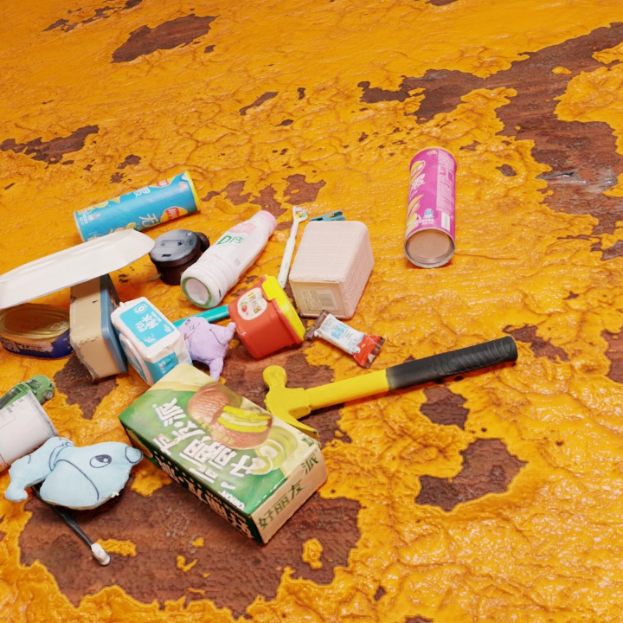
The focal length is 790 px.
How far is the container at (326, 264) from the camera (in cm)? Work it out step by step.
Endpoints: (338, 221), (339, 318)
Actual span ≈ 13.3 cm
Span in pixels = √((339 - 338)² + (318 - 221)²) = 97 px
Depth = focal length · actual span / span in pixels = 790 · 13.3 / 97 = 108.3 cm
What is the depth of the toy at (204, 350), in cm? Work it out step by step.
Endpoints: (213, 324), (214, 379)
Actual span ≈ 7.5 cm
Span in pixels = √((214 - 213)² + (379 - 324)²) = 55 px
Depth = focal length · actual span / span in pixels = 790 · 7.5 / 55 = 107.7 cm
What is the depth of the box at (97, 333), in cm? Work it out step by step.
Endpoints: (89, 280), (101, 378)
Actual span ≈ 14.2 cm
Span in pixels = √((101 - 89)² + (378 - 280)²) = 99 px
Depth = focal length · actual span / span in pixels = 790 · 14.2 / 99 = 113.3 cm
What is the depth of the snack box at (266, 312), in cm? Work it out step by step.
Endpoints: (260, 277), (297, 344)
Actual span ≈ 10.2 cm
Span in pixels = √((297 - 260)² + (344 - 277)²) = 77 px
Depth = focal length · actual span / span in pixels = 790 · 10.2 / 77 = 104.6 cm
